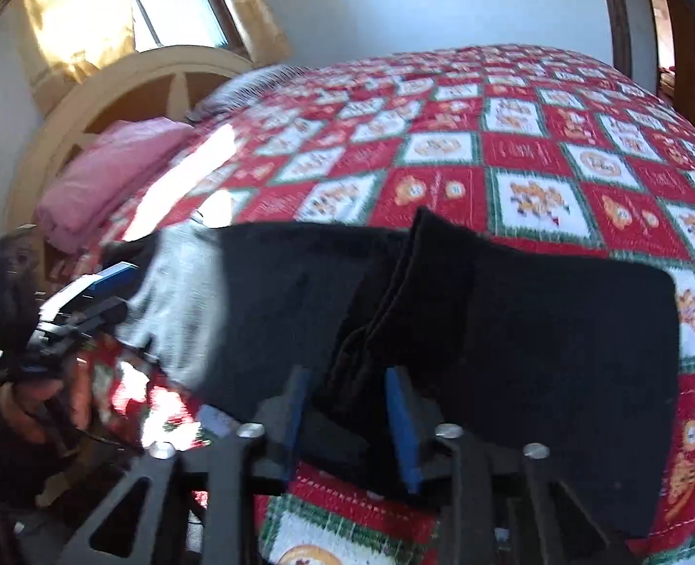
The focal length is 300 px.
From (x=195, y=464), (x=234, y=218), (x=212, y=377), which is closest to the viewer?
(x=195, y=464)

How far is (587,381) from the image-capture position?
106 mm

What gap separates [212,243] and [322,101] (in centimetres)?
48.3

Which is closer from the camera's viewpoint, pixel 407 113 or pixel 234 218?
pixel 234 218

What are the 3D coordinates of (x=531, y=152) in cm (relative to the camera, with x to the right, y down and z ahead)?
(18.7, -13.4, 24.4)

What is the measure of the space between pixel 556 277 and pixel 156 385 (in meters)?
0.304

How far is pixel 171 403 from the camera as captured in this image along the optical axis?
0.187m

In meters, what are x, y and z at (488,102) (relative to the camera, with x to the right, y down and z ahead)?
(0.214, -0.276, 0.360)

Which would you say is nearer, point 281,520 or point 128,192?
point 281,520

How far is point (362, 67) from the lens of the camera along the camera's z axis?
32.02 inches

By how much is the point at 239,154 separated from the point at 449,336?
0.498 m

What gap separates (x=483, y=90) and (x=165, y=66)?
1423 mm

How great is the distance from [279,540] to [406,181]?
0.288 metres

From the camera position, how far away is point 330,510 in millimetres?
122

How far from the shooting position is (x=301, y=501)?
0.130 meters

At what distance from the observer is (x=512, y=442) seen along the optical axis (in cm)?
10.6

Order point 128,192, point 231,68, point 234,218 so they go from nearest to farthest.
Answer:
point 234,218
point 128,192
point 231,68

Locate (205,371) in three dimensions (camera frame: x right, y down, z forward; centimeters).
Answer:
(-10.0, 6.2, 18.8)

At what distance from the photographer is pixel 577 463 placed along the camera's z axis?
8.5 cm

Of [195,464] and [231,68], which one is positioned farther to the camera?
[231,68]

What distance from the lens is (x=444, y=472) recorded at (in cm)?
6.0

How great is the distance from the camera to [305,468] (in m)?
0.143

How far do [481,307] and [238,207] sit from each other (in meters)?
0.288
